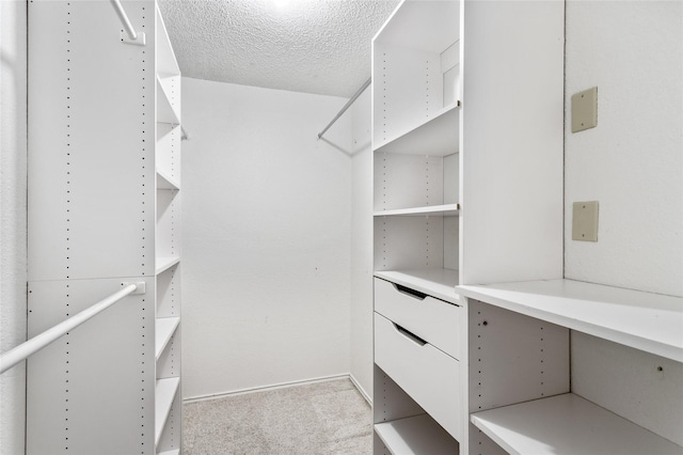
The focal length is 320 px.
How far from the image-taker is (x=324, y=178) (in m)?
2.68

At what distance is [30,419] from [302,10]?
1960 mm

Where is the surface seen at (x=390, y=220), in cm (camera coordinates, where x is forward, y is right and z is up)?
(149, 23, 3)

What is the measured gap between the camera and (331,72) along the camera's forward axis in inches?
88.8

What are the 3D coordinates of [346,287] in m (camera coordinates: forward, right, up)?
(2.73, 0.04, -0.52)

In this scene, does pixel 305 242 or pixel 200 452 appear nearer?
pixel 200 452

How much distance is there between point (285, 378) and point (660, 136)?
8.50ft

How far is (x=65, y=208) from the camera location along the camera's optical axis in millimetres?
1063

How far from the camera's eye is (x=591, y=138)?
945mm

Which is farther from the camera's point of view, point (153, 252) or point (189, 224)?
point (189, 224)

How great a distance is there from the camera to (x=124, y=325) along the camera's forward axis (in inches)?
44.0

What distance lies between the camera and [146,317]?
1.14 metres

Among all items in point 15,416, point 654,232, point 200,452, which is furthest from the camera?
point 200,452

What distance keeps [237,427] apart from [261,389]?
439 mm

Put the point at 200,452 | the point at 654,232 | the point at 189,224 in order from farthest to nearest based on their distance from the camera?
the point at 189,224 > the point at 200,452 > the point at 654,232

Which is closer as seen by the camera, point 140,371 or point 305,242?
point 140,371

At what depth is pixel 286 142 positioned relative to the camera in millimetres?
2588

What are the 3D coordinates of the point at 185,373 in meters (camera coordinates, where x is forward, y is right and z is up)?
(2.36, -1.15, -1.07)

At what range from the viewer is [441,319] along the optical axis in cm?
102

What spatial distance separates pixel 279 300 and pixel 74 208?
5.50 ft

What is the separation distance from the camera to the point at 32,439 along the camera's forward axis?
1017mm

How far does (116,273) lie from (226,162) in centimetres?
150

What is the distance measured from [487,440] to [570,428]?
0.21m
